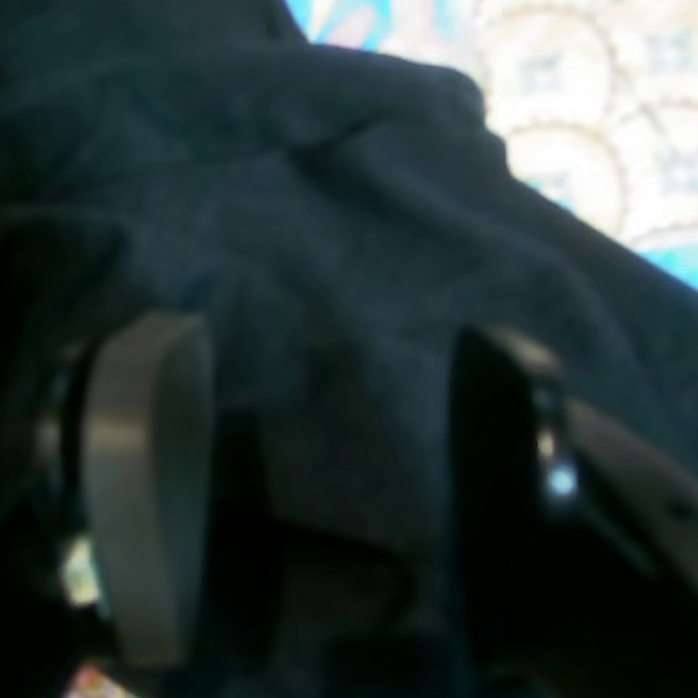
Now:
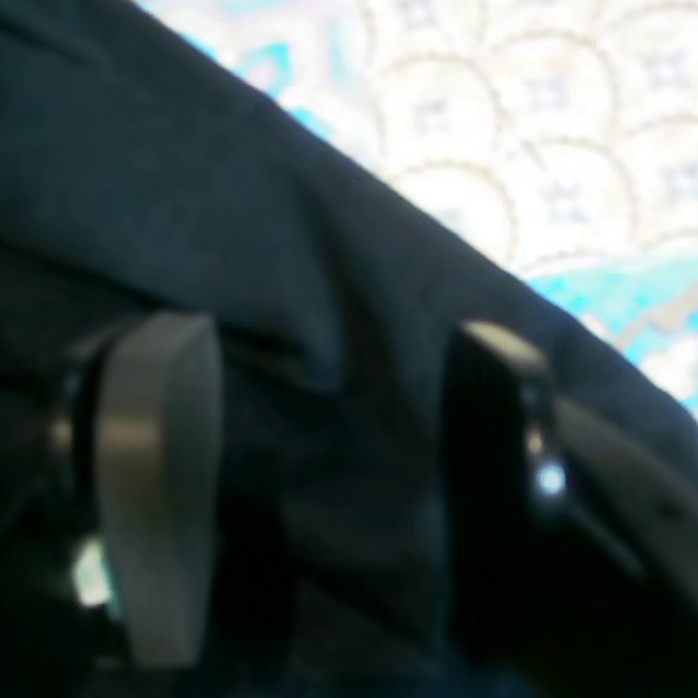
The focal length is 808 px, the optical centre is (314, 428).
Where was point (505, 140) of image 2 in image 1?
[621, 101]
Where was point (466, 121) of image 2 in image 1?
[578, 79]
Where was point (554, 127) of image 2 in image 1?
[677, 88]
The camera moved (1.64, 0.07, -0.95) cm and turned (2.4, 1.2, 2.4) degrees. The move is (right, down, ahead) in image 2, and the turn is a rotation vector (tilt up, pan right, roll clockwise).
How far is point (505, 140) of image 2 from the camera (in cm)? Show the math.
In image 1: (621, 101)
Lens distortion: small
Corrected for the turn = (621, 101) rotated by (-2.4, -1.2, -2.4) degrees = (584, 130)
Parallax in x = 584 - 505 = 79 px
Pixels from centre = 584 - 314 = 270 px
Depth = (focal length * move right - pixels from centre * move ahead) / parallax = (808 * 1.64 - 270 * (-0.95)) / 79 = (1325.12 - (-256.5)) / 79 = 1581.62 / 79 = 20.0 cm
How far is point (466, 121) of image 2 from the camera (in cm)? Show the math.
In image 1: (578, 79)
Lens distortion: small
Corrected for the turn = (578, 79) rotated by (-2.4, -1.2, -2.4) degrees = (541, 110)
Parallax in x = 541 - 466 = 75 px
Pixels from centre = 541 - 314 = 227 px
Depth = (focal length * move right - pixels from centre * move ahead) / parallax = (808 * 1.64 - 227 * (-0.95)) / 75 = (1325.12 - (-215.65)) / 75 = 1540.77 / 75 = 20.5 cm
